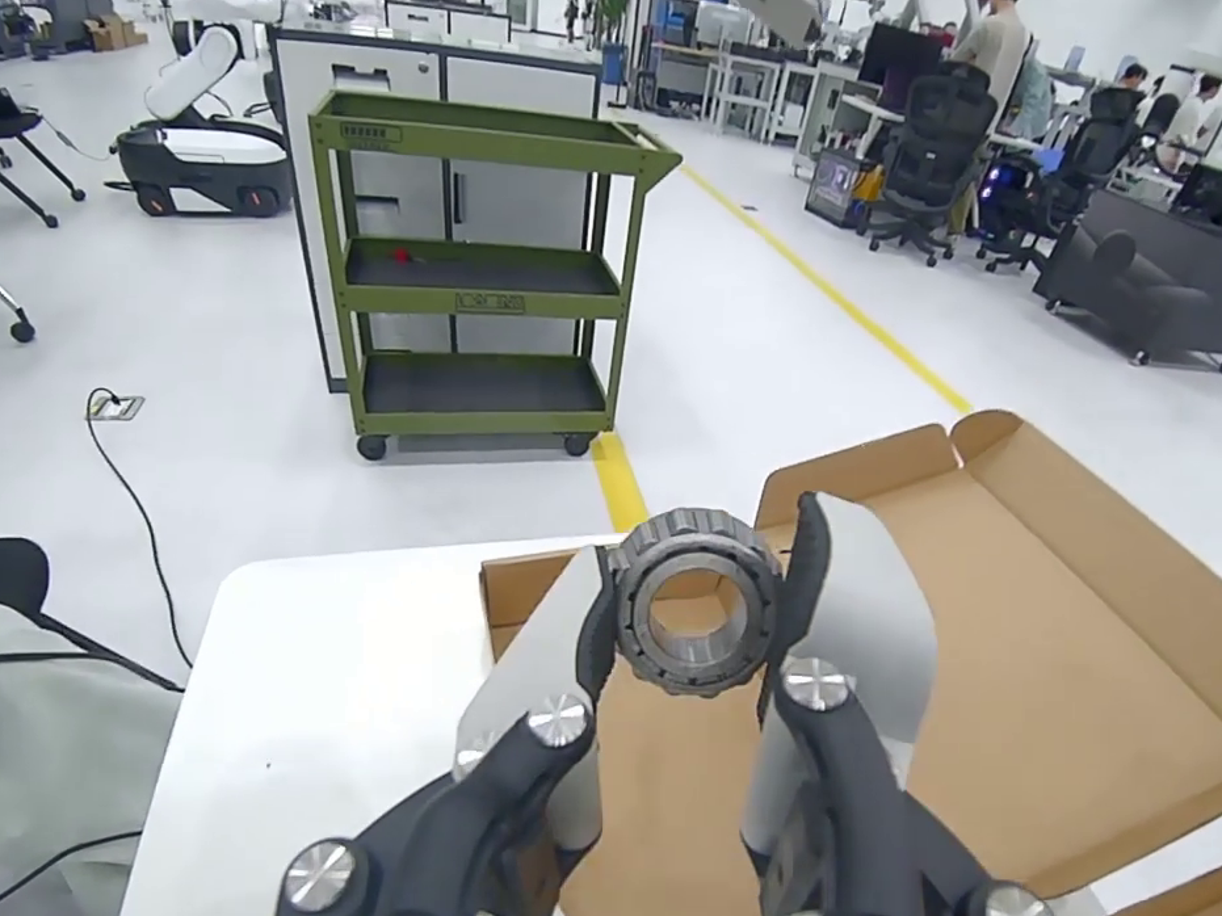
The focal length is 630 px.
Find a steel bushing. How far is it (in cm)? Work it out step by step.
Position in the image: (706, 543)
Endpoints: (696, 508), (696, 694)
Size in pixels = 694 - 508 = 186 px
Actual size ≈ 4.0 cm
Depth = focal length · actual size / size in pixels = 630 · 4.0 / 186 = 13.5 cm
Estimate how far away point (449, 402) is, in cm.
153.9
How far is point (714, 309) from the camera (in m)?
2.451
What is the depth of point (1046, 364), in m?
2.538
